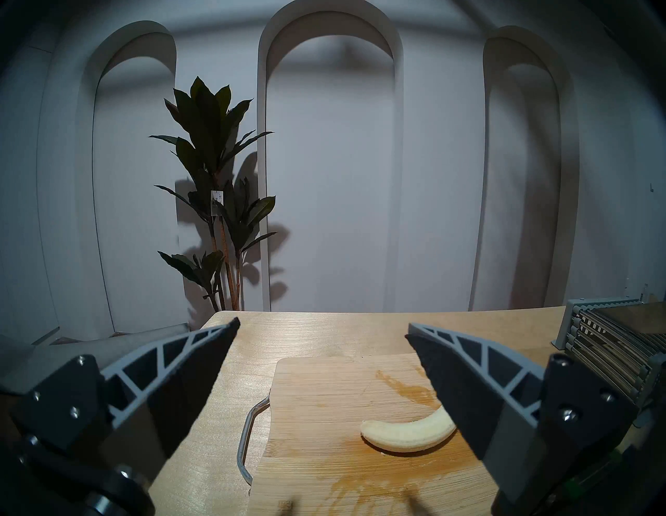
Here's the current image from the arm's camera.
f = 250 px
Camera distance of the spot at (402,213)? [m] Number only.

1.4

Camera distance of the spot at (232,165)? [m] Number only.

1.3

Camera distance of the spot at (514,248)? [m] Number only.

1.7

